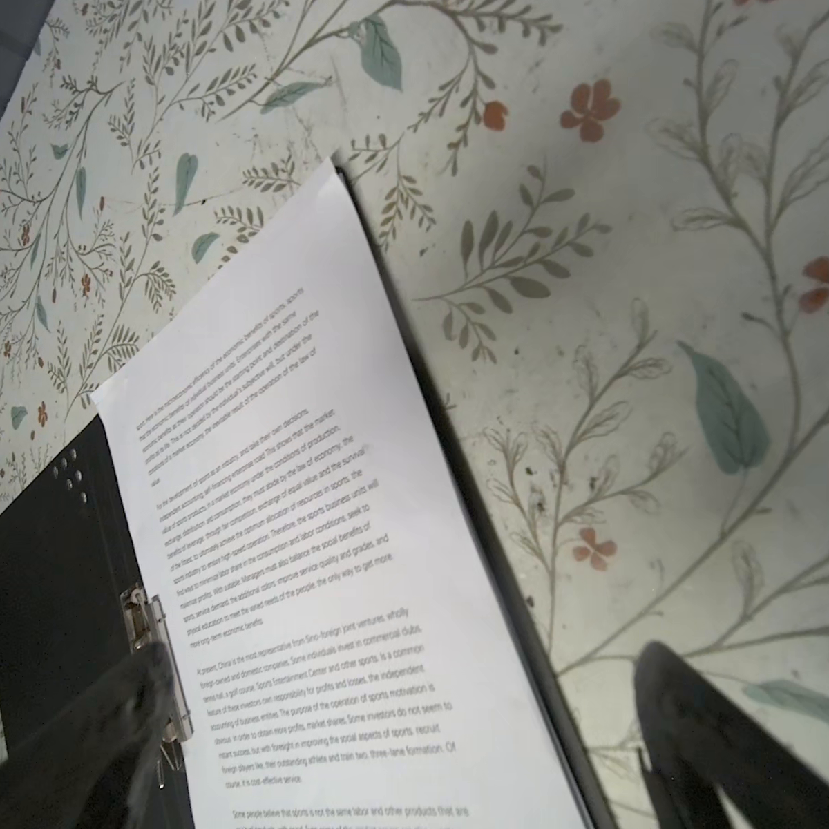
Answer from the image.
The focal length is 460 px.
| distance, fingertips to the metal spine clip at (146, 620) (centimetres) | 23.4 |
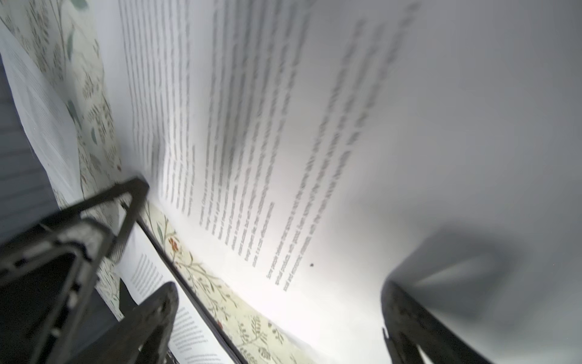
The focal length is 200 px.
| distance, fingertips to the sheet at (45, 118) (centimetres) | 42.5 |
